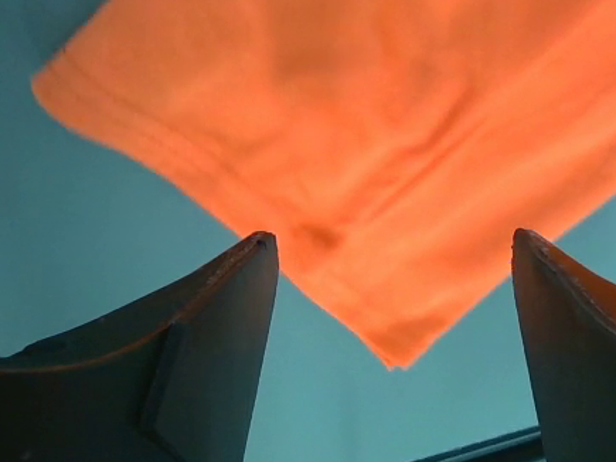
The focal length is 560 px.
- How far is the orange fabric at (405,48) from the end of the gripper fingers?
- 0.084m.
